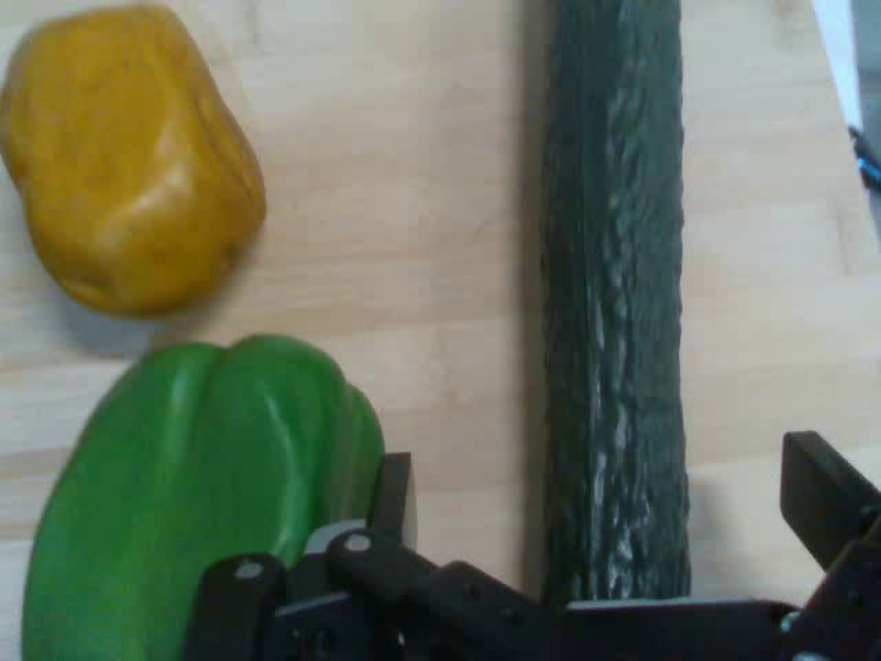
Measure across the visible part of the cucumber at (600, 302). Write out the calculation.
Physical span ≈ 3.5 cm
Endpoints: (543, 303), (681, 302)
Span in the image = √((681 - 543)² + (303 - 302)²) = 138 px
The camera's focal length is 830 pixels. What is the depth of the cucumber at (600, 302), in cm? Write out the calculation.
Depth = focal length · physical span / span in the image = 830 · 3.5 / 138 = 21.1 cm
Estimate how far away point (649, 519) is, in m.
0.194
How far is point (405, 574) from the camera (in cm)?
12.1
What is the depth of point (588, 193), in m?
0.218
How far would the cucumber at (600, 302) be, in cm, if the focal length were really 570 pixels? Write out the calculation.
Depth = focal length · physical span / span in the image = 570 · 3.5 / 138 = 14.5 cm
